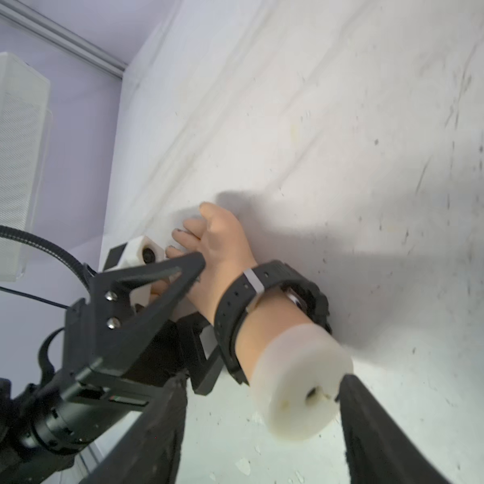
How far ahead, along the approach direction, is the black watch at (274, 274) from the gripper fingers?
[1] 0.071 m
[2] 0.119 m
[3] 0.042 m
[1] 0.071 m
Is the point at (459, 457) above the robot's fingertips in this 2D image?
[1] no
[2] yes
[1] no
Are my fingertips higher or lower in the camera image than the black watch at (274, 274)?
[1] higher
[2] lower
[2] lower
